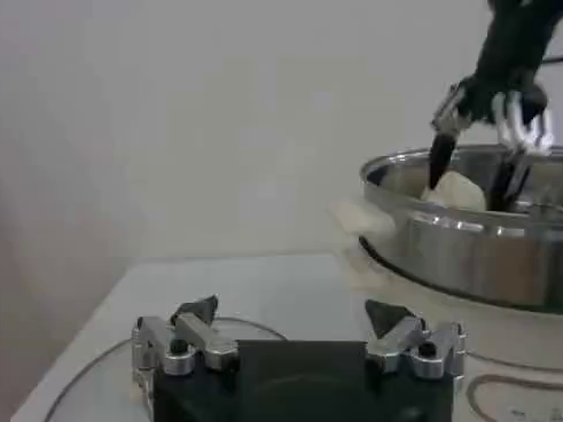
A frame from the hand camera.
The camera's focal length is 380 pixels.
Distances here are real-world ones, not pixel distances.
Any idea how far the point at (x=146, y=219) is from the point at (x=151, y=313)?

Around 0.216m.

What distance is the point at (x=344, y=321) from the camera at?

Around 0.523m.

What's the camera's distance to the point at (x=146, y=219)?

Around 0.729m.

